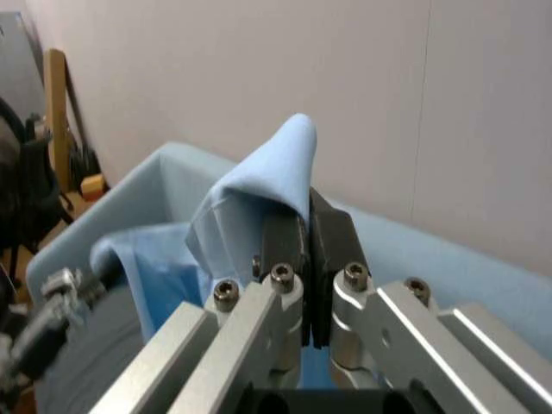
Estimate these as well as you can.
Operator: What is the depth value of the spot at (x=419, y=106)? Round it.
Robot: 0.56m
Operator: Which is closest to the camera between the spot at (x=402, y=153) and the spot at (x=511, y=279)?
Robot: the spot at (x=511, y=279)
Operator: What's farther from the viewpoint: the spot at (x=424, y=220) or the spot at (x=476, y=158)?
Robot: the spot at (x=424, y=220)
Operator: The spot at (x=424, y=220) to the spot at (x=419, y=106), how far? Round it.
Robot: 0.19m
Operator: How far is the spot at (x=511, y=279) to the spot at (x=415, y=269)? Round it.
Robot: 0.15m
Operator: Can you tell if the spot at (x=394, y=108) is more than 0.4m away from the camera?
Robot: yep
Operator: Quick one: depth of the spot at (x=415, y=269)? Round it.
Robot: 0.55m
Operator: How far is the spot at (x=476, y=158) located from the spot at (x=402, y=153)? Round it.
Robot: 0.13m
